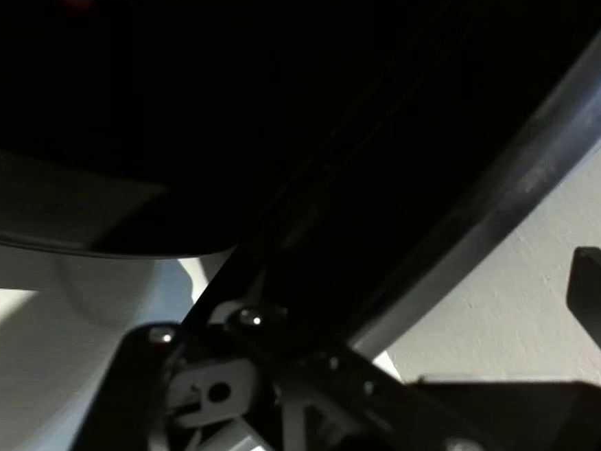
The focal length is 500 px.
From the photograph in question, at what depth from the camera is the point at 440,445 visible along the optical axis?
69mm

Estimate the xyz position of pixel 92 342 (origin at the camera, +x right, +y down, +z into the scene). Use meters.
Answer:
(-0.163, 0.093, 0.415)

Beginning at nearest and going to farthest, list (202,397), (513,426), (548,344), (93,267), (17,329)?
(513,426), (202,397), (17,329), (93,267), (548,344)

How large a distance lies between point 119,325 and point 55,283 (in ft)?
0.203

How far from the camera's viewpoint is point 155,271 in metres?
0.478

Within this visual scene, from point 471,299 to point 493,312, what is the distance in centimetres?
3.3

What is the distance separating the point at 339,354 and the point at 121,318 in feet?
1.252

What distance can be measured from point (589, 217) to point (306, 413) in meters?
0.580

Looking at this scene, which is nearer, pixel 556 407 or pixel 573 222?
pixel 556 407

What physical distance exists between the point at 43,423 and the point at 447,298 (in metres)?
0.475

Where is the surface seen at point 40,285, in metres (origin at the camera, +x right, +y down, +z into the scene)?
(-0.192, 0.045, 0.393)

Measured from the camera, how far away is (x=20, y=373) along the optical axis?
369mm

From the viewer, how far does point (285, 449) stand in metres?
0.103

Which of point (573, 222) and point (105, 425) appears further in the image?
point (573, 222)

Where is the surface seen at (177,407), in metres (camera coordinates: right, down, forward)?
(-0.026, 0.039, 0.111)

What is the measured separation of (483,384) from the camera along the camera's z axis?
0.094m

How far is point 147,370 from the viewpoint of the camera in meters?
0.099

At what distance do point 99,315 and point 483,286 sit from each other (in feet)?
1.470

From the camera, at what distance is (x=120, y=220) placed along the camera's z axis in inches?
13.35

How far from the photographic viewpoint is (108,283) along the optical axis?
1.434 feet

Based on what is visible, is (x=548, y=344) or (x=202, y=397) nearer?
(x=202, y=397)

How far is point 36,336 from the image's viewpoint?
38.2cm

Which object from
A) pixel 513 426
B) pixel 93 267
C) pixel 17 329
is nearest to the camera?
pixel 513 426
